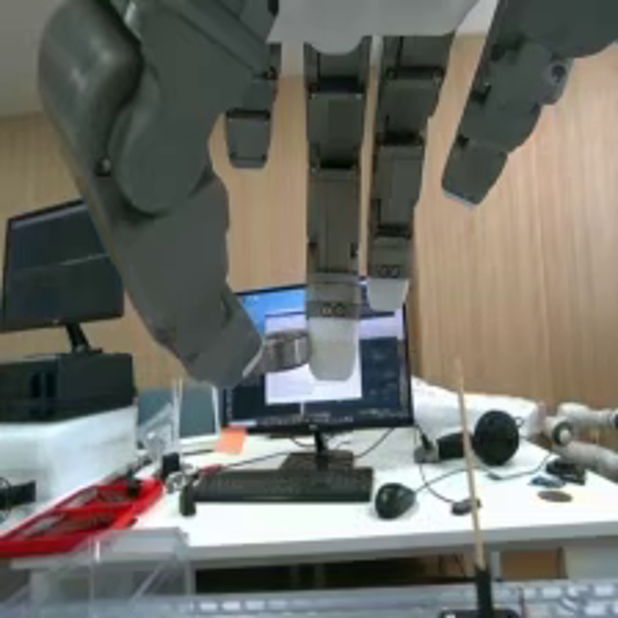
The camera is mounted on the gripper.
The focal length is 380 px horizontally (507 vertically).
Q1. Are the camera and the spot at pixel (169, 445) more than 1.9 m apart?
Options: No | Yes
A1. No

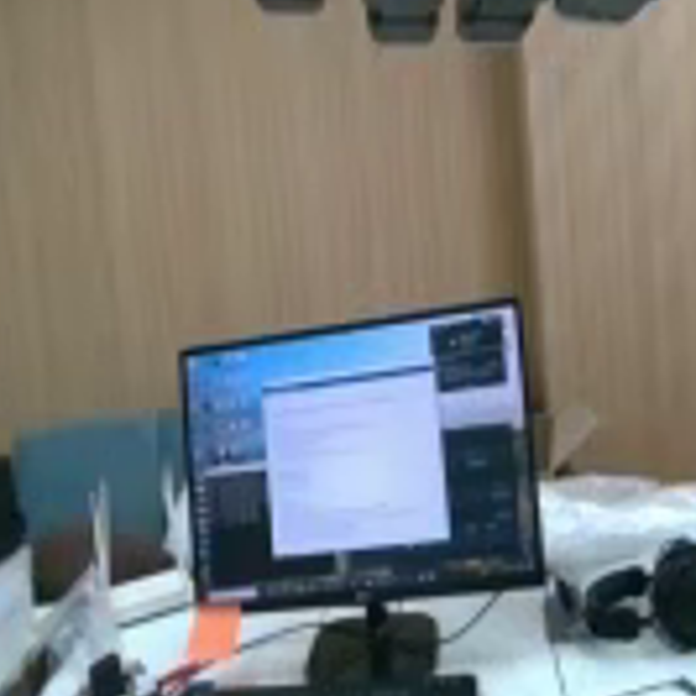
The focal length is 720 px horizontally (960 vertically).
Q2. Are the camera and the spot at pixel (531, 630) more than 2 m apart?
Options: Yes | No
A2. No

